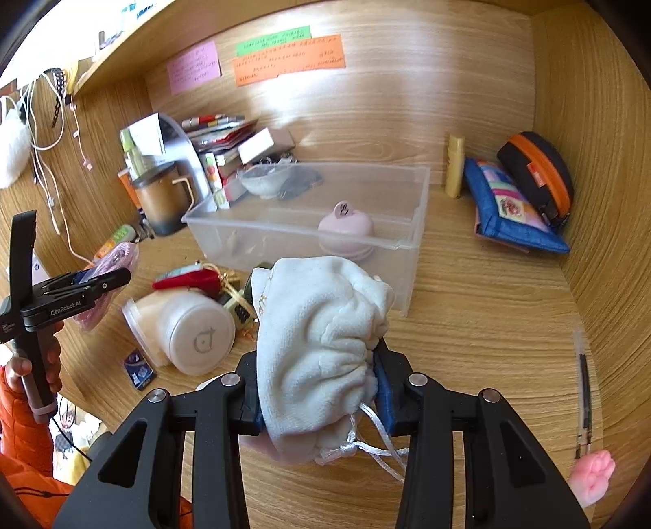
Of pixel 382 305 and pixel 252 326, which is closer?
pixel 382 305

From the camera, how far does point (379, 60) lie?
0.926ft

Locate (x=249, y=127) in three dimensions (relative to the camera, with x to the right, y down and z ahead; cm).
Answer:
(-13.3, -26.6, 40.0)

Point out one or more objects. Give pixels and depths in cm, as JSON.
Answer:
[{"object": "white pouch", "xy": [321, 337], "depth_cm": 8.2}]

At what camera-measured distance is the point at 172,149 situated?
0.35 m

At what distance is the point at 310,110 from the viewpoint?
37.4cm

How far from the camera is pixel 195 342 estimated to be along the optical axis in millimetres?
171

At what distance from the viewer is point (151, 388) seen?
179 millimetres

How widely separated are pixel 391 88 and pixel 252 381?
1.385ft

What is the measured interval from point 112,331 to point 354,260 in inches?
12.33

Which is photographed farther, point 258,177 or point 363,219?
point 258,177

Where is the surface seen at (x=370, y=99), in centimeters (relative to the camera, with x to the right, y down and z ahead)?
(7.9, -27.8, 33.4)

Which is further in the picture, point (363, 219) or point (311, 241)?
point (363, 219)

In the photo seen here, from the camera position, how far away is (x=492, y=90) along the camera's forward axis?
24.6 centimetres

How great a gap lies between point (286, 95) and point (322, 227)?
0.29m

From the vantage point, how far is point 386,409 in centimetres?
7.1

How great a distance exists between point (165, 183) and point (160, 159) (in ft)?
0.30

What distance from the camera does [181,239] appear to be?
37.4cm
